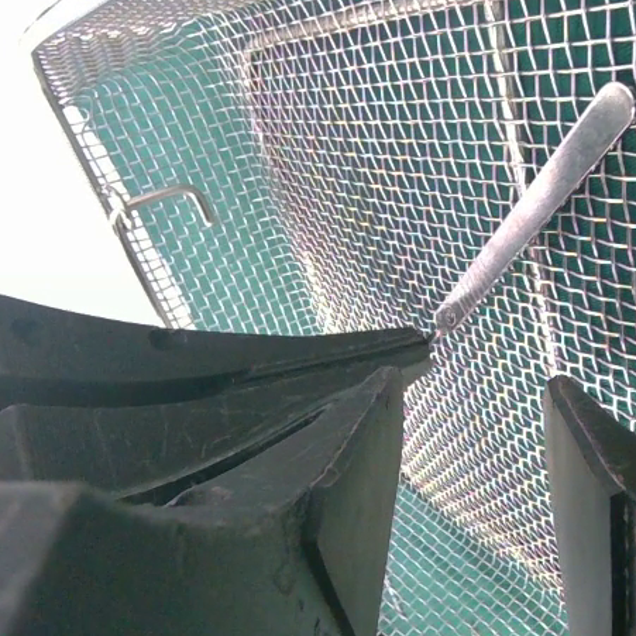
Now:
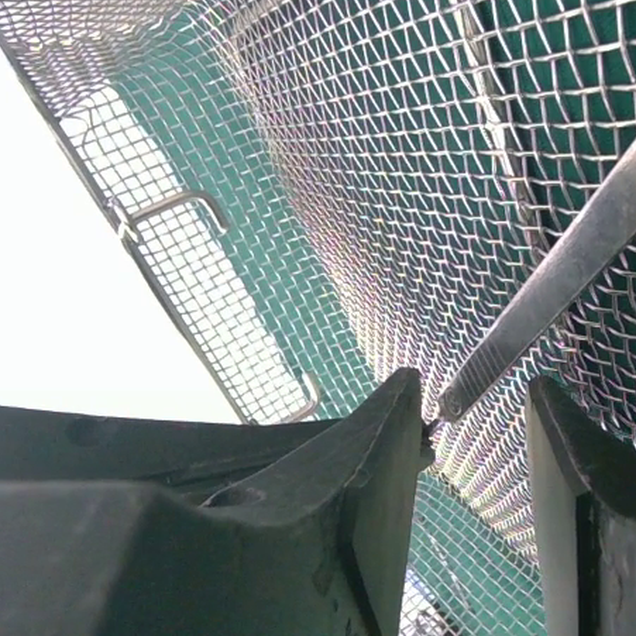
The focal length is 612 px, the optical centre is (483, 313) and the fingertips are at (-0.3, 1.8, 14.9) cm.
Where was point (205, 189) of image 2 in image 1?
[194, 184]
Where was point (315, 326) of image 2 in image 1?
[284, 320]
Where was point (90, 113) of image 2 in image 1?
[93, 103]
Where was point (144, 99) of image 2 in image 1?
[145, 95]
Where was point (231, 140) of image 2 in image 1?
[223, 141]
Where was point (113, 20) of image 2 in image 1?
[135, 22]
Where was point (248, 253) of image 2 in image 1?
[229, 247]
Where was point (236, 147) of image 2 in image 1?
[226, 147]
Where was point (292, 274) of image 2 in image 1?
[267, 269]
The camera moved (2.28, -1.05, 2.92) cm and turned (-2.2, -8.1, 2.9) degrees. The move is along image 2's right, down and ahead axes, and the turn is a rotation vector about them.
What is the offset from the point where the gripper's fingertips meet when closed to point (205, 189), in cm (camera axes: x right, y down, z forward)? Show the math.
Same point in image 1: (194, 184)
Lens distortion: small
Corrected for the turn = (194, 184) rotated by (2.2, 8.1, -2.9) degrees = (286, 179)
Parallax in x = 286 - 205 = 81 px
Pixels from centre = 286 - 483 = -197 px
Depth = (focal length · move right - pixels from centre · move ahead) / parallax = (612 · 2.28 - (-197) · 2.92) / 81 = (1395.36 - (-575.24)) / 81 = 1970.6 / 81 = 24.3 cm
Right of the camera = (x - centre x) · depth / focal length = (205 - 483) · 24.3 / 612 = -11.0 cm
Down from the camera = (y - centre y) · depth / focal length = (189 - 313) · 24.3 / 612 = -4.9 cm
From the fingertips = (right, down, depth) - fingertips = (-11.0, -4.9, 24.3) - (-0.3, 1.8, 14.9) = (-10.7, -6.7, 9.4) cm
Between the fingers? no
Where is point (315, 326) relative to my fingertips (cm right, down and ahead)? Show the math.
Same point in image 1: (284, 320)
Lens distortion: small
Corrected for the turn = (284, 320) rotated by (2.2, 8.1, -2.9) degrees = (376, 304)
Parallax in x = 376 - 315 = 61 px
Pixels from centre = 376 - 483 = -107 px
Depth = (focal length · move right - pixels from centre · move ahead) / parallax = (612 · 2.28 - (-107) · 2.92) / 61 = (1395.36 - (-312.44)) / 61 = 1707.8 / 61 = 28.0 cm
Right of the camera = (x - centre x) · depth / focal length = (315 - 483) · 28.0 / 612 = -7.7 cm
Down from the camera = (y - centre y) · depth / focal length = (326 - 313) · 28.0 / 612 = 0.6 cm
From the fingertips = (right, down, depth) - fingertips = (-7.7, 0.6, 28.0) - (-0.3, 1.8, 14.9) = (-7.4, -1.2, 13.1) cm
Between the fingers? no
